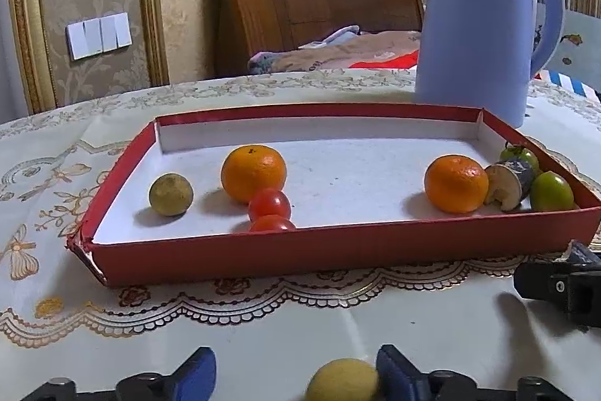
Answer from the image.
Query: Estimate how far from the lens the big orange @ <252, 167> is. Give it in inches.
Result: 9.8
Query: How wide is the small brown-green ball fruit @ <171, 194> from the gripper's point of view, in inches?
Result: 1.1
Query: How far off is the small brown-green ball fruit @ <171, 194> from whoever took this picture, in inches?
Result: 9.6
